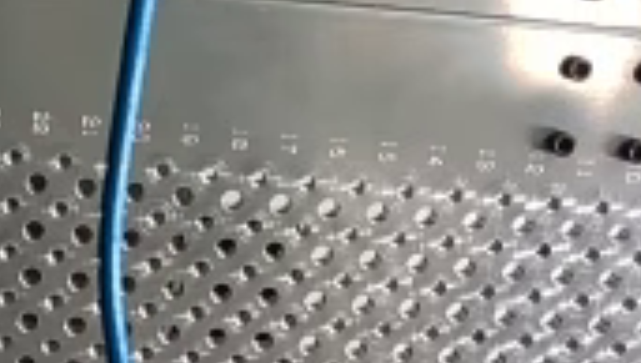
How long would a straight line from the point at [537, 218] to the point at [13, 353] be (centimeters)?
Estimated: 22.2 cm.
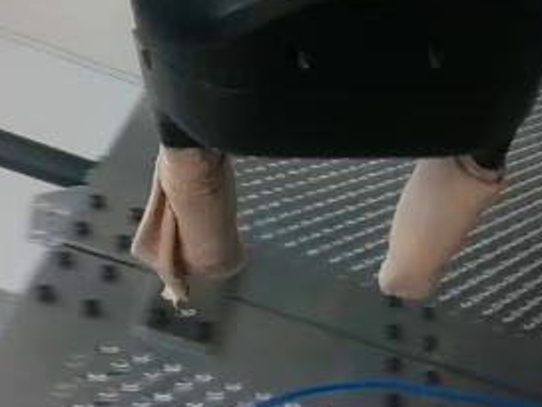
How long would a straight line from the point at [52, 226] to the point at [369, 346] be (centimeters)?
Estimated: 23.9 cm.
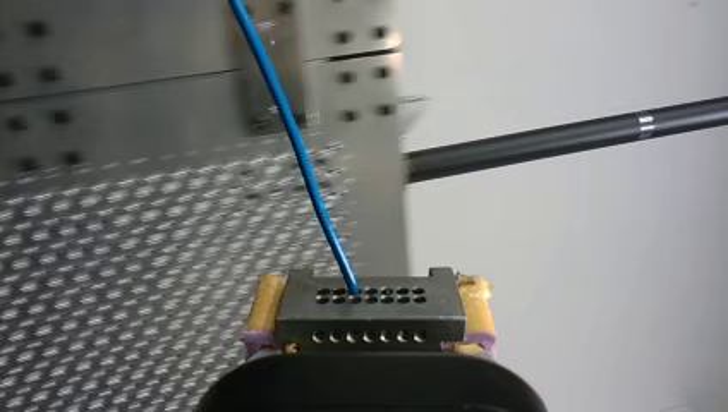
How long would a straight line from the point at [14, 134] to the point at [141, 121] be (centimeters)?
Estimated: 8.7 cm.
